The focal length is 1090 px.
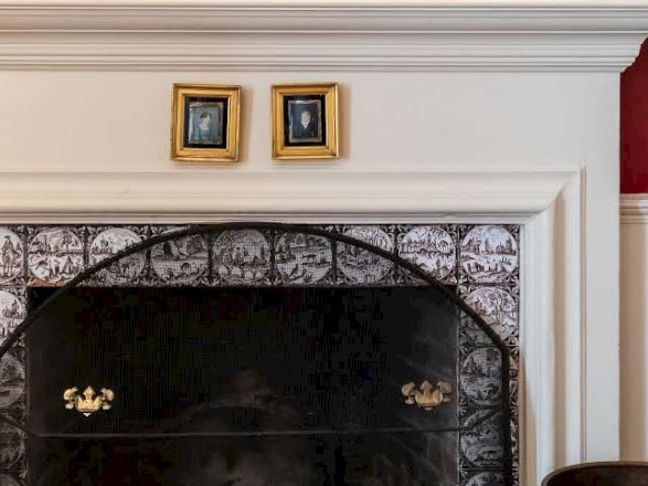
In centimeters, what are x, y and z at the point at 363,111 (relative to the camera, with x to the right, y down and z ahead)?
(8, -26, 218)

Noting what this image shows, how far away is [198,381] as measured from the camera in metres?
2.16

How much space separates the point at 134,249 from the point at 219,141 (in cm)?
27

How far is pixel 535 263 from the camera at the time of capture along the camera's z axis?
223 cm

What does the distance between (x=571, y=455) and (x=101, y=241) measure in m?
1.05

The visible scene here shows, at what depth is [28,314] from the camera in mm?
2181

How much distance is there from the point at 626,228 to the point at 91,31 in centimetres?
116

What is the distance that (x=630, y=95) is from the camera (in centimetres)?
232

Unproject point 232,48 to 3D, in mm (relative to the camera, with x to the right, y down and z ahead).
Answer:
(-180, -383, 2138)

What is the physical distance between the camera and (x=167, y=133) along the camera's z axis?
2.15 m

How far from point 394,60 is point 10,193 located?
80cm

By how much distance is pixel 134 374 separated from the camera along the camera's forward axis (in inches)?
84.2

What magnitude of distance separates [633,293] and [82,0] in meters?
1.26

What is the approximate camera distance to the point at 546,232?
2205 millimetres

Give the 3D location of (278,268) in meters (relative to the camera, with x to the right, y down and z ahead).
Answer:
(-0.09, 0.05, 2.20)

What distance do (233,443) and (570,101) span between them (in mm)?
971

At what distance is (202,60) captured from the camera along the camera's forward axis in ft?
7.03

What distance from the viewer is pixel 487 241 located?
225cm
